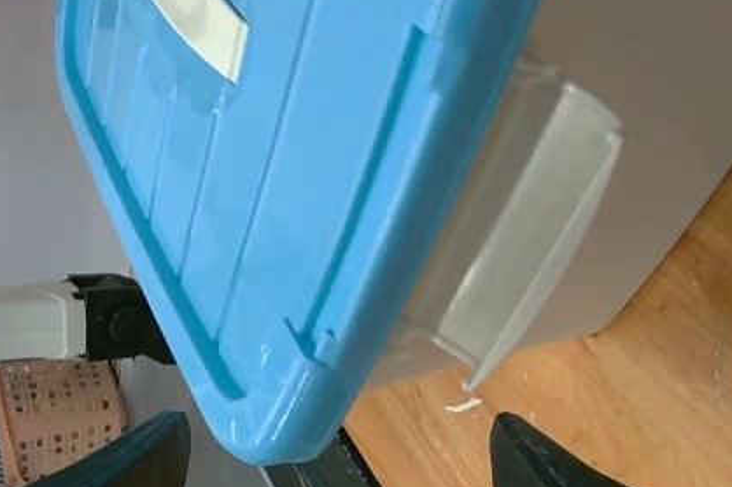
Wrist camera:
Prompt: Under 10 cm from my fingertips to the blue lid at pixel (281, 191)? (yes/no)
Response: yes

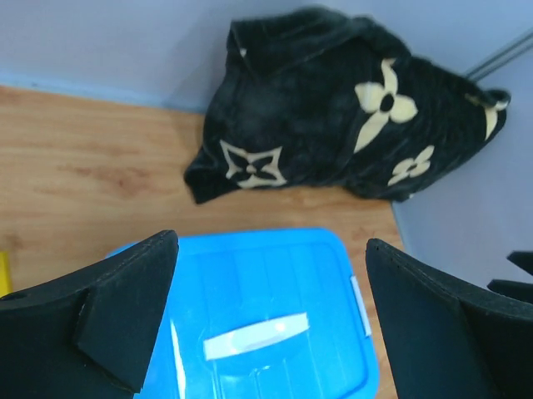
Prompt: Under 11 cm from my fingertips to the blue lid at pixel (263, 322)? (yes/no)
Response: no

